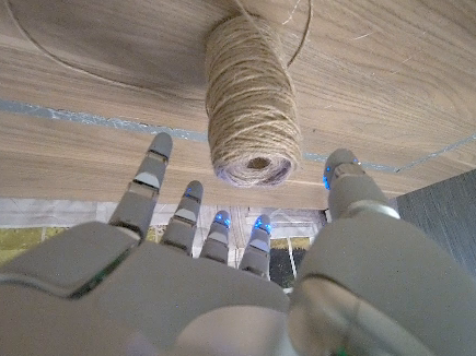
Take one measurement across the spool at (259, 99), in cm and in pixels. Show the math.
Real span ≈ 6.4 cm
Edge pixels: (205, 103), (295, 97)
Apparent span = sqrt((295 - 205)^2 + (103 - 97)^2) = 90 px
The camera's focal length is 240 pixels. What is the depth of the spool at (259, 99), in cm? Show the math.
Distance = focal length * real span / apparent span = 240 * 6.4 / 90 = 17.1 cm
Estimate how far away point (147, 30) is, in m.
0.186
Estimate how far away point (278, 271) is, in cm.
62.1
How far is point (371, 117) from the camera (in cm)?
33.1
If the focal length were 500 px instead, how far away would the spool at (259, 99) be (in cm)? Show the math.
Distance = focal length * real span / apparent span = 500 * 6.4 / 90 = 35.6 cm
